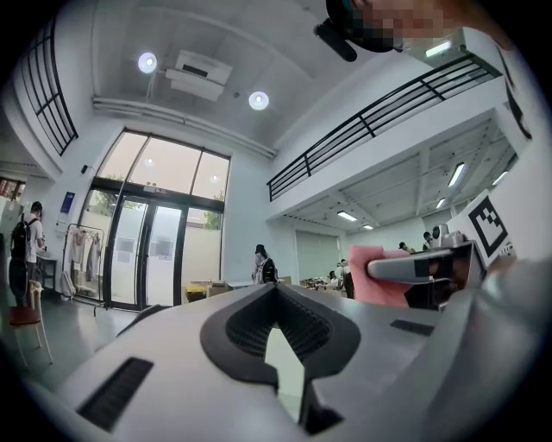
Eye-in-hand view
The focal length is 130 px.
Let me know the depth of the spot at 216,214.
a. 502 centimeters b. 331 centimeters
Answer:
b
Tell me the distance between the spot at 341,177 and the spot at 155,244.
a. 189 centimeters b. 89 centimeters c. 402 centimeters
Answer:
c
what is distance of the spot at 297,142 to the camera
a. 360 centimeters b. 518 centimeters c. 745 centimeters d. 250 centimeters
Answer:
a
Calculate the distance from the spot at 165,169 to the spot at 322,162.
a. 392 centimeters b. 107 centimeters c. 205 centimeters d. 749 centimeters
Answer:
a
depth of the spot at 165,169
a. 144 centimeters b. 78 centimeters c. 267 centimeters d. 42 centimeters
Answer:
c
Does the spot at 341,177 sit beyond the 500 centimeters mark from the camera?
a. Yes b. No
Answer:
b
